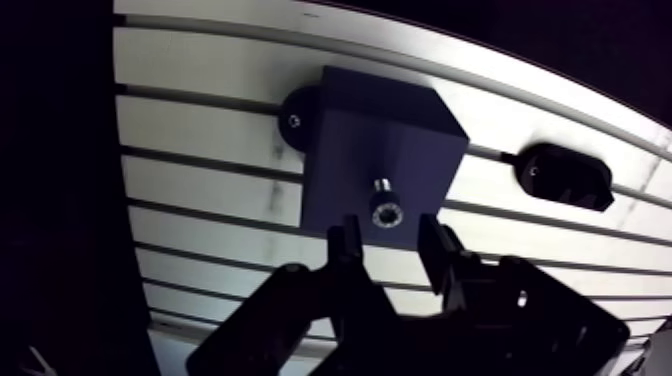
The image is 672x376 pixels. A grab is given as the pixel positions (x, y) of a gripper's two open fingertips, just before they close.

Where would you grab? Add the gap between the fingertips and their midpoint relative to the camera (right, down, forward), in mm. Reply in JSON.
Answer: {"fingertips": [[558, 205], [585, 145]], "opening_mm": 58, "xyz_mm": [204, -13, 264]}

